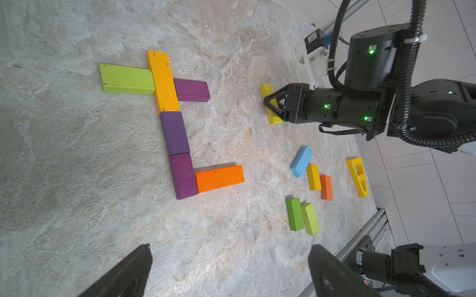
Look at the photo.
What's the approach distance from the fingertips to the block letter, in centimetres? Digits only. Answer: 16.2
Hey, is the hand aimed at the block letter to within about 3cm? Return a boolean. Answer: False
